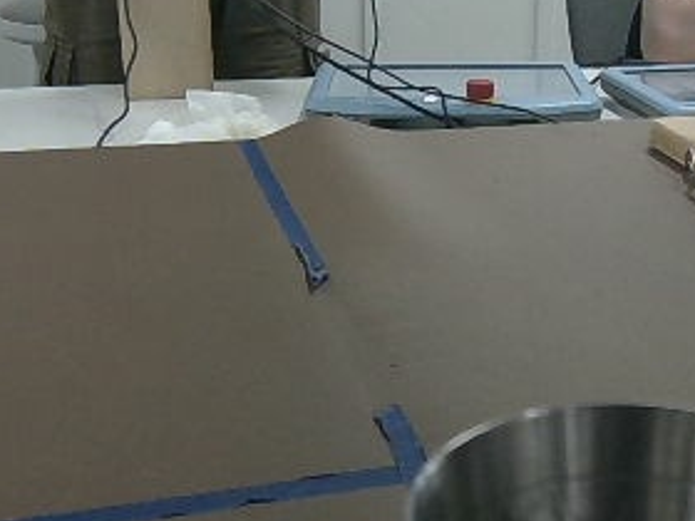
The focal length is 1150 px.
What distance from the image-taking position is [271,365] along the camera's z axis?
41.7cm

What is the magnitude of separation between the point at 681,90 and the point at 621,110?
0.08 m

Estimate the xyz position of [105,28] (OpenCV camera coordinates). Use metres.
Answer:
(-0.326, -0.316, 1.619)

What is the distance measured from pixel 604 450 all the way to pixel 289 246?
34.6cm

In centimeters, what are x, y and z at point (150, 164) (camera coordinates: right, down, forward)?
(-11.0, -5.4, 66.6)

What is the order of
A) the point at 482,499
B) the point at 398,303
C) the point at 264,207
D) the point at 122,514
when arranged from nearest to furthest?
the point at 482,499, the point at 122,514, the point at 398,303, the point at 264,207

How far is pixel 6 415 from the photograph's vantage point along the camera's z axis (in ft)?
1.27

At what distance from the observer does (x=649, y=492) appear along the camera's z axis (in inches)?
7.76

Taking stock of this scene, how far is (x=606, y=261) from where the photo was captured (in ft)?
1.67

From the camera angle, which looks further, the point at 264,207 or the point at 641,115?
the point at 641,115

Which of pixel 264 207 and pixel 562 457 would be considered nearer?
pixel 562 457

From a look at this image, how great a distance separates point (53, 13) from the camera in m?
1.65

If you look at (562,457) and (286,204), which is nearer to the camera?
(562,457)

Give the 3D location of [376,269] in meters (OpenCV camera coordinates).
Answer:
(0.013, 0.004, 0.506)

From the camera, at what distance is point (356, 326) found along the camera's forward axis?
1.472ft

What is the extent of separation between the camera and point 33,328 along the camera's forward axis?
453mm

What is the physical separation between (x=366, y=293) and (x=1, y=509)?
18.6 cm

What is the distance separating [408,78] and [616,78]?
23.4 cm

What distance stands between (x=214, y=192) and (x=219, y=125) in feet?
1.42

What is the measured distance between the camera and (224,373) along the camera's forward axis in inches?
16.21

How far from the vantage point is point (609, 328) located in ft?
1.45

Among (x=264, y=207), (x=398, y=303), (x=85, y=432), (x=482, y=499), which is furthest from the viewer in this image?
(x=264, y=207)
